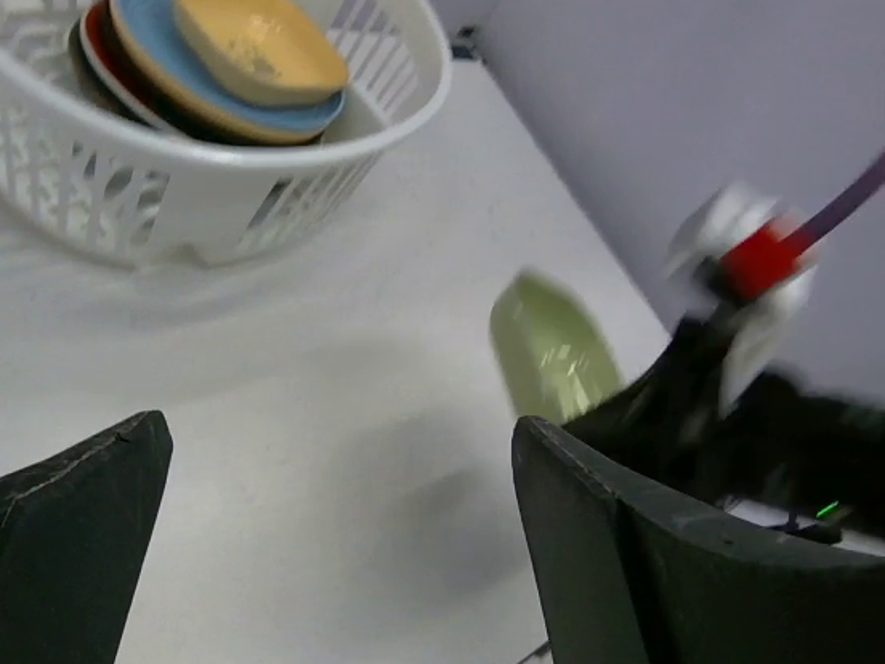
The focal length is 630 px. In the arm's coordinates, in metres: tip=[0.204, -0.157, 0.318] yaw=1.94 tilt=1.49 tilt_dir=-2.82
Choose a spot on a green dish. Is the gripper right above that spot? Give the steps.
Green dish: at (537, 315)
Going straight down, the gripper lands at: (126, 636)
Error right in the picture ≈ 0.207 m
Error up in the picture ≈ 0.197 m
Picture right, in the arm's axes = (cos(yaw), sin(yaw)) = (cos(1.94), sin(1.94)) = (-0.361, 0.933)
Picture up, in the arm's axes = (-sin(yaw), cos(yaw)) = (-0.933, -0.361)
Move = error right × picture right + error up × picture up = 0.207 × (-0.361, 0.933) + 0.197 × (-0.933, -0.361) = (-0.259, 0.122) m
New position = tip + move = (0.204, -0.157) + (-0.259, 0.122) = (-0.055, -0.035) m
Length of the move = √((-0.259)² + 0.122²) = 0.286 m
Lined up (within 0.02 m)? 0.286 ≥ 0.02, so no
